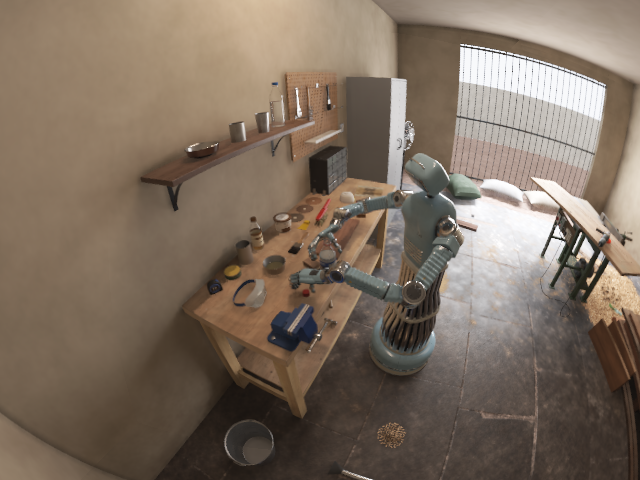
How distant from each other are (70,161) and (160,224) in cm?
47.8

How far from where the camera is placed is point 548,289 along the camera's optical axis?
2.185m

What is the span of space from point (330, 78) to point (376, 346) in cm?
210.2

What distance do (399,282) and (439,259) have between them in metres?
0.539

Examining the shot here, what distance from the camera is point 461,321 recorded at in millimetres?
2044

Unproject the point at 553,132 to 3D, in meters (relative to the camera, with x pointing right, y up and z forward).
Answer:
(8.216, 3.783, 6.428)

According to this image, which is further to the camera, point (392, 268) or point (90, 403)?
point (392, 268)

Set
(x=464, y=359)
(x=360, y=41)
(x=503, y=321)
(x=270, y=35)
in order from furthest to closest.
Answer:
(x=360, y=41) > (x=503, y=321) > (x=464, y=359) > (x=270, y=35)

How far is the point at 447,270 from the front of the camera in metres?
2.604

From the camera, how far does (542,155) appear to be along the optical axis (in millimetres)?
7063

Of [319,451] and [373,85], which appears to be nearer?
[319,451]

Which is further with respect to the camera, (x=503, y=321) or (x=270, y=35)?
(x=503, y=321)

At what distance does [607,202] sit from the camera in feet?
10.351

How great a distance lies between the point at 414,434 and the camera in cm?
132.1

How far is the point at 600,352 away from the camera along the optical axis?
1.363 metres

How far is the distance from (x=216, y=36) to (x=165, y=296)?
1237 mm

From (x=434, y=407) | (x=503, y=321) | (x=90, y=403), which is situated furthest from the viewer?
(x=503, y=321)

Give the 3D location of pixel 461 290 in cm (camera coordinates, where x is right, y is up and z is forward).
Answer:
(137.7, -49.2, 234.8)

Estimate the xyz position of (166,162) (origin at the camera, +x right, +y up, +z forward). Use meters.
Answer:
(-0.629, 0.317, 0.951)

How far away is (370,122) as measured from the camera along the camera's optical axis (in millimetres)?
2433

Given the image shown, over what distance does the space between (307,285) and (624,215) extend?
18.683 ft

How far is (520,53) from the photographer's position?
114.41 inches

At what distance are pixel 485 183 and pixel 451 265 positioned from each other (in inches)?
97.72
